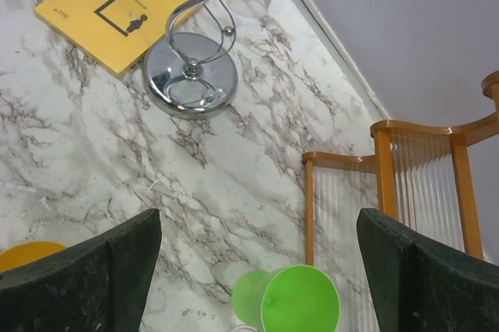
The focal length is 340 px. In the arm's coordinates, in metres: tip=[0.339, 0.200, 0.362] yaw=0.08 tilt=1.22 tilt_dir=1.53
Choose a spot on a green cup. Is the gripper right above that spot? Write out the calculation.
Green cup: pixel (291, 303)
Going straight down, the gripper lands at: (187, 263)
Gap right in the picture ≈ 0.119 m
Gap up in the picture ≈ -0.052 m
Picture right, in the arm's axes = (cos(yaw), sin(yaw)) = (cos(0.08), sin(0.08)) = (0.997, 0.080)
Picture up, in the arm's axes = (-sin(yaw), cos(yaw)) = (-0.080, 0.997)
Move = gap right · picture right + gap up · picture up = 0.119 · (0.997, 0.080) + (-0.052) · (-0.080, 0.997) = (0.123, -0.042) m
Goal = tip + move = (0.339, 0.200) + (0.123, -0.042) = (0.462, 0.158) m
Length of the move = √(0.123² + (-0.042)²) = 0.130 m
Lined up (within 0.02 m)? 0.130 ≥ 0.02, so no
